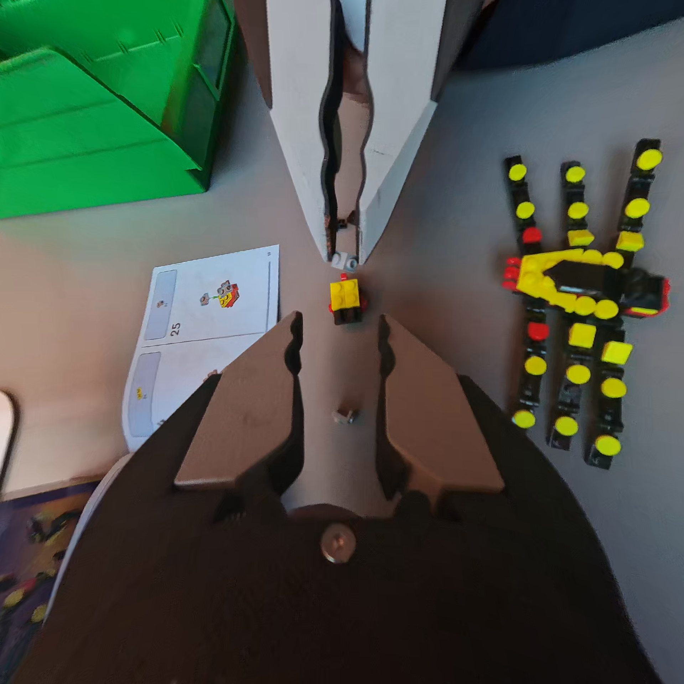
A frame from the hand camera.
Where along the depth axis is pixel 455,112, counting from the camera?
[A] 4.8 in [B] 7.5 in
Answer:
B
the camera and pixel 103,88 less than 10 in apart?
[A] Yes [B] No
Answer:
A
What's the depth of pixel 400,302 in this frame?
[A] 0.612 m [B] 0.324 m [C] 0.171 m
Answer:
C
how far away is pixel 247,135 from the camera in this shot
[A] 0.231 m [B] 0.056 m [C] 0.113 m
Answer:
A
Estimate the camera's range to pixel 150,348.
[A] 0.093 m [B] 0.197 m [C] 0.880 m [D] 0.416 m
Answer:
B
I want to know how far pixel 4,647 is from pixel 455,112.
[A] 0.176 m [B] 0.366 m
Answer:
B
